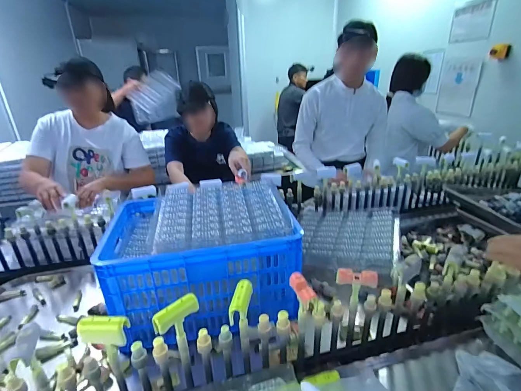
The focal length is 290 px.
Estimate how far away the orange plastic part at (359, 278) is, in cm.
57.7
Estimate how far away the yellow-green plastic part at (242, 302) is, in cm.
53.8
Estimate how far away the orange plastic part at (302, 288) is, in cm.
55.1
